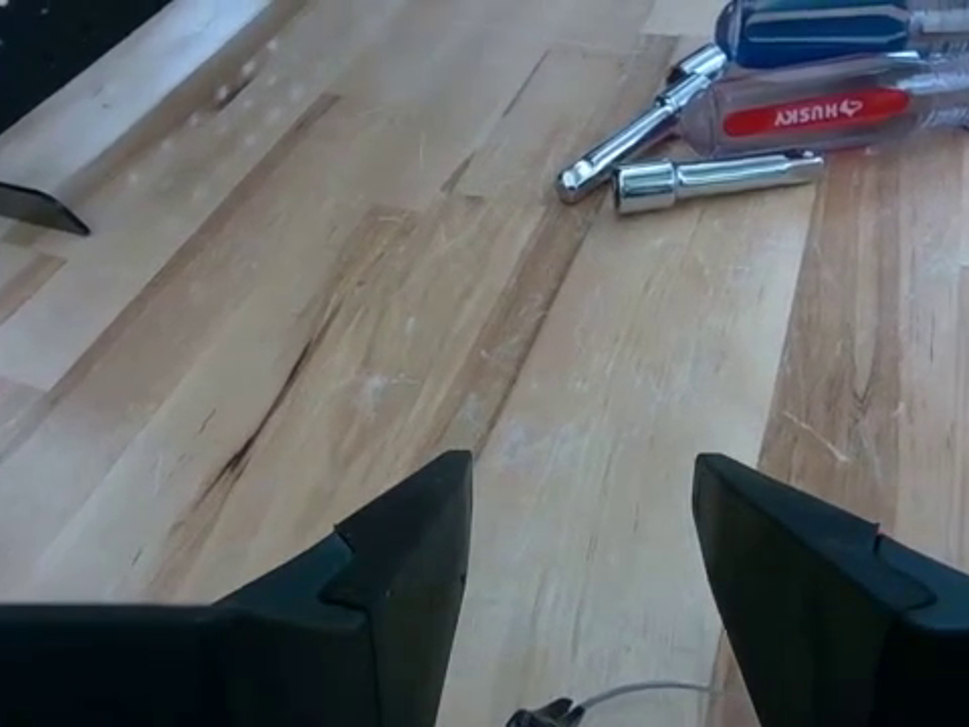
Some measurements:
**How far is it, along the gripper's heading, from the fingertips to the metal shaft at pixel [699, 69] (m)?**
Along the tool axis, the metal shaft at pixel [699, 69] sits beyond the tool tip by 0.177 metres.

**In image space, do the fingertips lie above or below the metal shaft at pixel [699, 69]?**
The fingertips appear below the metal shaft at pixel [699, 69] in the photo.

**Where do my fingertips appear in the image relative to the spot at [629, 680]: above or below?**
The fingertips appear above the spot at [629, 680] in the image.

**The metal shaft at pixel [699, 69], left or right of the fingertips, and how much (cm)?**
Seen from the wrist camera, the metal shaft at pixel [699, 69] is offset from the fingertips by 5.7 centimetres to the right.

